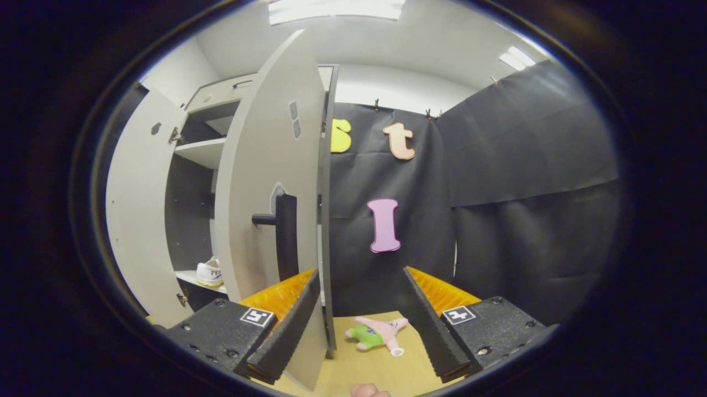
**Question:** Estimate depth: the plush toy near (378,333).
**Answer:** 490 millimeters

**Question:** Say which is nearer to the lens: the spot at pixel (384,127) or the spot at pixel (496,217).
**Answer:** The spot at pixel (496,217)

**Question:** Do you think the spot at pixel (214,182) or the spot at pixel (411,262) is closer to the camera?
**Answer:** The spot at pixel (214,182)

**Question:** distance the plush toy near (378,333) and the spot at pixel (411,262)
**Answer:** 493 millimeters

